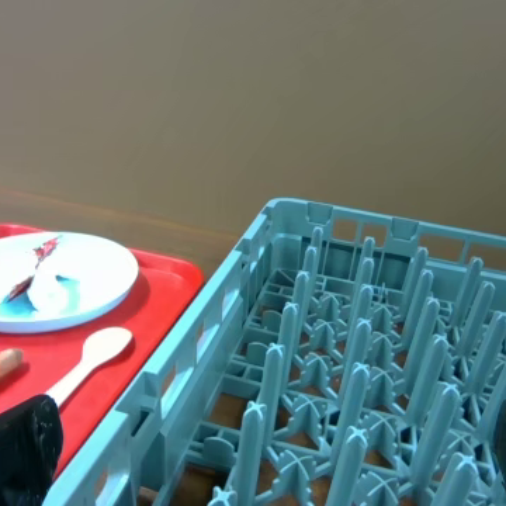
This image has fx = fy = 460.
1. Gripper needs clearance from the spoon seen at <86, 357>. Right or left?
right
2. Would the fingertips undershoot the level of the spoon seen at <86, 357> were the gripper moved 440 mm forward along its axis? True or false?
false
